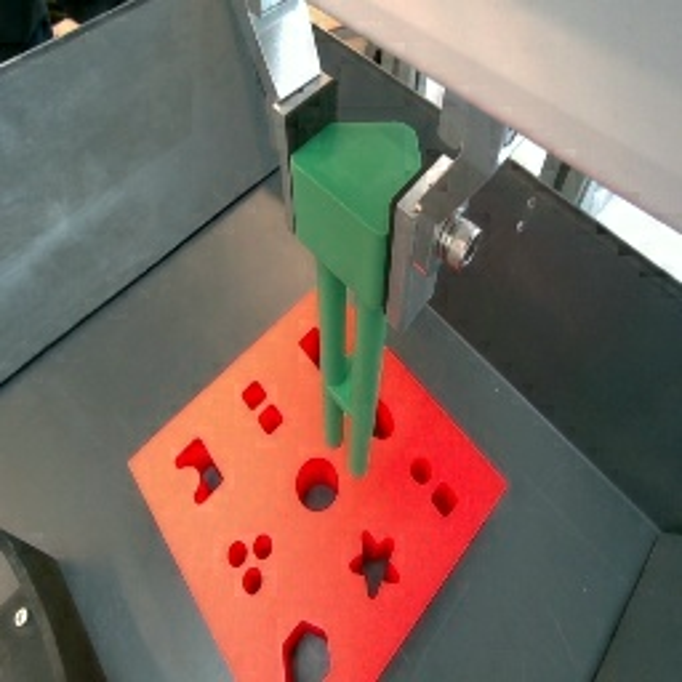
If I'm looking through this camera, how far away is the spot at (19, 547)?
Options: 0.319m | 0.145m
0.319m
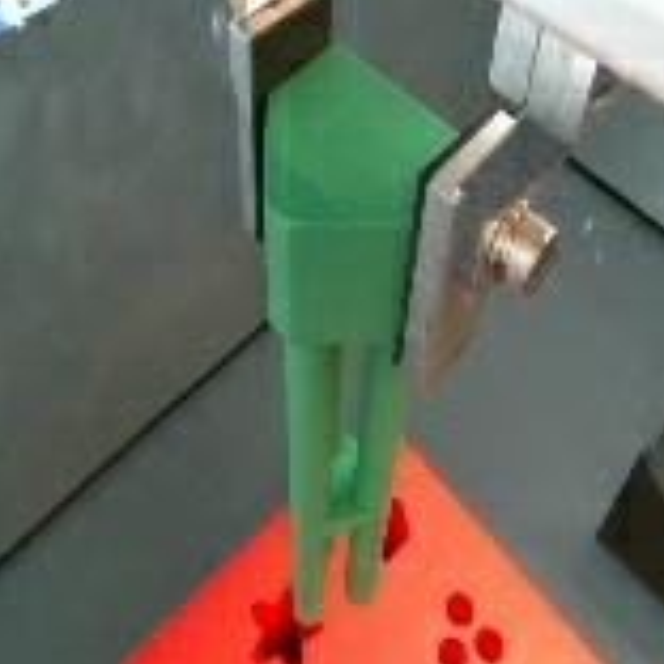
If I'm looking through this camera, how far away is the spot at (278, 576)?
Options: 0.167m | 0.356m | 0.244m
0.356m
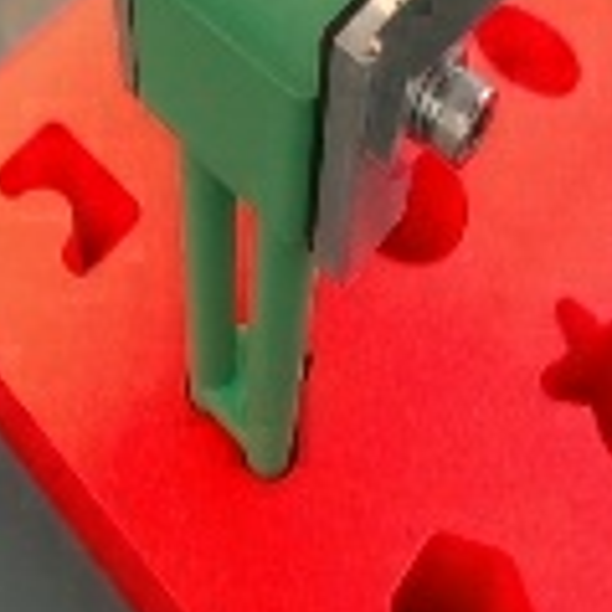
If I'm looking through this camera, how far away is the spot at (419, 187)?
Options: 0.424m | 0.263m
0.263m
